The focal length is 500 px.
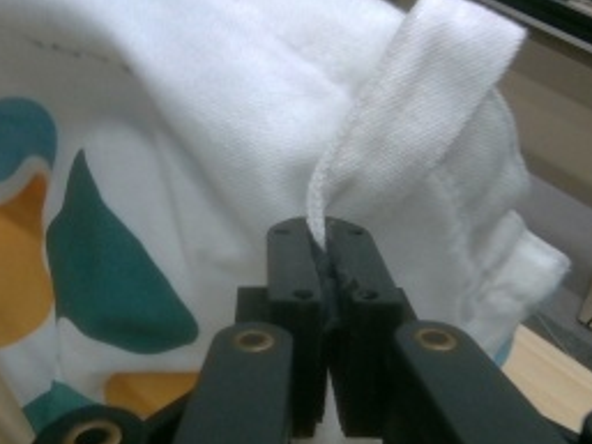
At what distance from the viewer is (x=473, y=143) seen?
0.12 meters

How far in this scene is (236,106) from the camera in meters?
0.13

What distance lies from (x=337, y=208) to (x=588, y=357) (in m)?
1.54

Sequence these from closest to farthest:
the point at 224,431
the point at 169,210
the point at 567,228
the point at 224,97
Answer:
the point at 224,431 < the point at 224,97 < the point at 169,210 < the point at 567,228

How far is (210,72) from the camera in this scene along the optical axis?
13.9 cm

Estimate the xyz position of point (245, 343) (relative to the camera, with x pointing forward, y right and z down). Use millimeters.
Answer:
(72, -7, 18)

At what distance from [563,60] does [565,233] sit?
79.5cm

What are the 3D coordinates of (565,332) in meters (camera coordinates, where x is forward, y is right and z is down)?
(1.440, 0.752, 0.310)

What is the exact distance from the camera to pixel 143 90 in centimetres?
15.3

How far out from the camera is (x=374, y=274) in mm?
85

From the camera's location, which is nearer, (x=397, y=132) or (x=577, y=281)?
(x=397, y=132)

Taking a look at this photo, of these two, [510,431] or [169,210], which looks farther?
[169,210]

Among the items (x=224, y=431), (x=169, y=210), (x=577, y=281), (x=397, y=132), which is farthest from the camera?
(x=577, y=281)

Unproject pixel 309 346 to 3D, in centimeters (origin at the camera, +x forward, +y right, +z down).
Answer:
(7.9, 0.2, 2.0)

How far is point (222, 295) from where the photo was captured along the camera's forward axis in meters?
0.16

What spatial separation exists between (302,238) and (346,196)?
22 millimetres

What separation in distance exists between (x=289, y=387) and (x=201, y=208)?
0.337 ft

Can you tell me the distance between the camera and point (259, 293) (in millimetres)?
87

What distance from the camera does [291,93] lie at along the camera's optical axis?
0.14 metres

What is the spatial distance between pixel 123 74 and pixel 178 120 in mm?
35

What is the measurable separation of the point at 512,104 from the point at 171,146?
1.39m

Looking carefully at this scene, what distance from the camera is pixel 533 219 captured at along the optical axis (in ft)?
6.13

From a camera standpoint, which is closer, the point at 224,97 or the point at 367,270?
the point at 367,270
